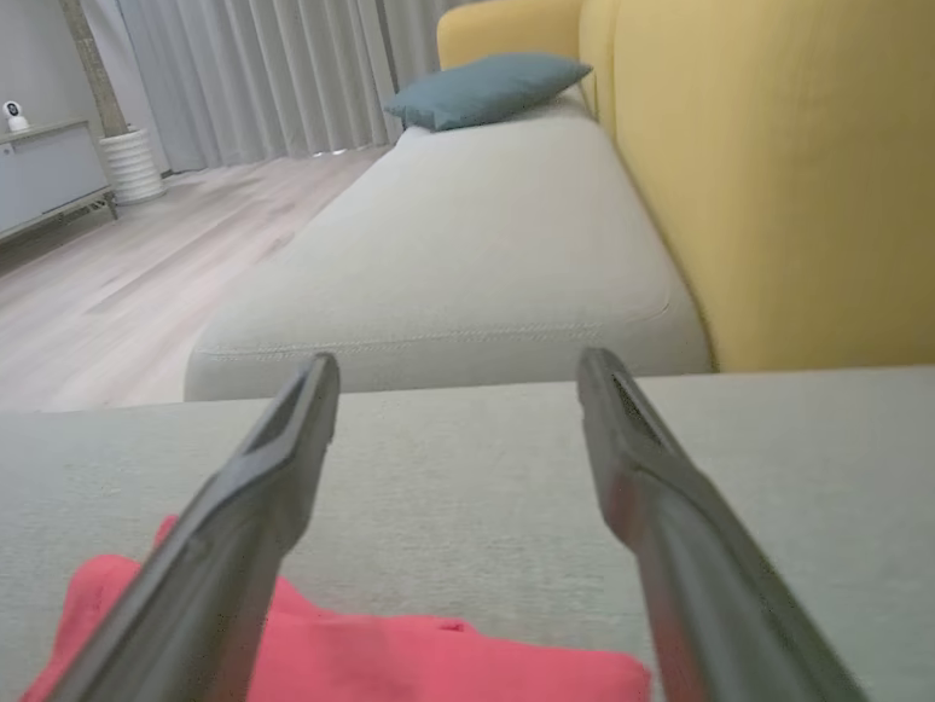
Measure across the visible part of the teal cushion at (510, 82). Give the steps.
Real size ≈ 51.9 cm
Edge pixels: (400, 118), (576, 62)
Apparent size = √((576 − 400)² + (118 − 62)²) = 185 px
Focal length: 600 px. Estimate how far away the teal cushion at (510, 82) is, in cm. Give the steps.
Distance from the camera = focal length × real size / apparent size = 600 × 51.9 / 185 = 168.3 cm
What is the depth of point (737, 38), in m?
0.470
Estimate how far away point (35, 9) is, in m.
2.959
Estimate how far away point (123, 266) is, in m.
2.202
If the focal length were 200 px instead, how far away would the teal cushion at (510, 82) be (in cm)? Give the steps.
Distance from the camera = focal length × real size / apparent size = 200 × 51.9 / 185 = 56.1 cm
